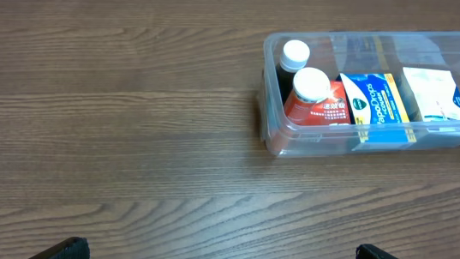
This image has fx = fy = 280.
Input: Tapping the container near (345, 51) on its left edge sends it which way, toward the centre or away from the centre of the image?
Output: away from the centre
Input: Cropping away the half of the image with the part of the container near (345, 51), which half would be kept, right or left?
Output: left
